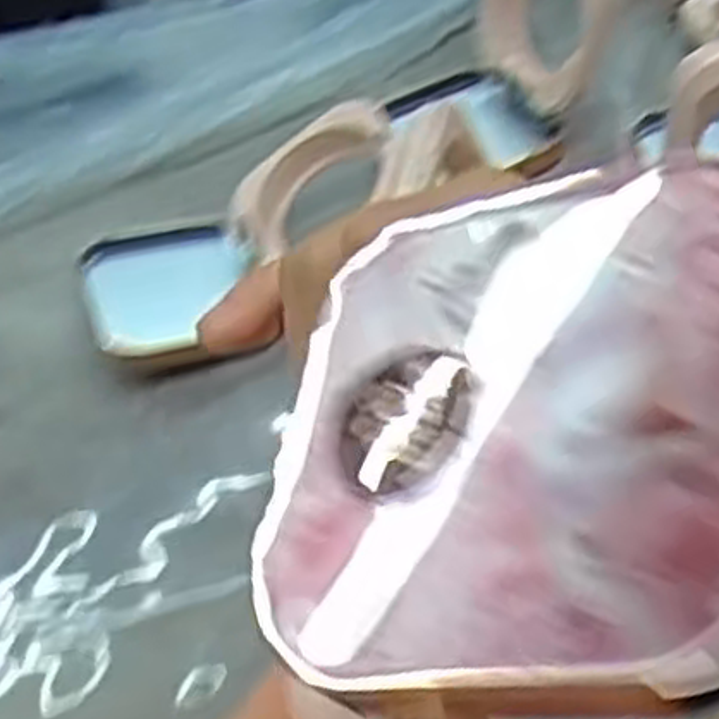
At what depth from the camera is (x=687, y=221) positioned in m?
0.163

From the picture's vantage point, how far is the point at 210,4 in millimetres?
556

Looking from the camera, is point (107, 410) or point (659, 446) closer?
point (659, 446)

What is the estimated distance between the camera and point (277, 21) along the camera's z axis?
56.9 cm

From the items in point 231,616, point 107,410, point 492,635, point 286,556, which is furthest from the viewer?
point 107,410

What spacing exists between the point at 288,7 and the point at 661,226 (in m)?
0.436

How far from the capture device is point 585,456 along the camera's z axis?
0.151 metres

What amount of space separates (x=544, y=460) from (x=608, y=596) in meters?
0.022

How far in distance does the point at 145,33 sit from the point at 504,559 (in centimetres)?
45.5

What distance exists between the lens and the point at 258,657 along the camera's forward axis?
0.403 metres

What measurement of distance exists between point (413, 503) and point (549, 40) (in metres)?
0.493

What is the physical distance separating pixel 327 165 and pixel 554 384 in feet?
1.241

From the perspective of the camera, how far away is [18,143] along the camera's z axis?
0.560 metres

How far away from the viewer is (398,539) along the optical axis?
159mm

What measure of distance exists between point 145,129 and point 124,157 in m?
0.016

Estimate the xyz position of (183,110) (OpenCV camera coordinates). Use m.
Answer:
(-0.080, -0.114, 0.571)

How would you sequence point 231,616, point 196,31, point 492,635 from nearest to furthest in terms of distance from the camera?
1. point 492,635
2. point 231,616
3. point 196,31

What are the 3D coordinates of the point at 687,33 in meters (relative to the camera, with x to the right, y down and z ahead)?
(0.165, -0.164, 0.605)

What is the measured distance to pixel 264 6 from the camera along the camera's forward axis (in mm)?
563

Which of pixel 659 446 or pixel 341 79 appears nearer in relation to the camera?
pixel 659 446

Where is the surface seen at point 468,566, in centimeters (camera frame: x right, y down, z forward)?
(1.4, 2.6, 15.2)

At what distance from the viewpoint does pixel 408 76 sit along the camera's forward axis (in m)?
0.609

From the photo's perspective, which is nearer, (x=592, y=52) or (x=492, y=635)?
(x=492, y=635)
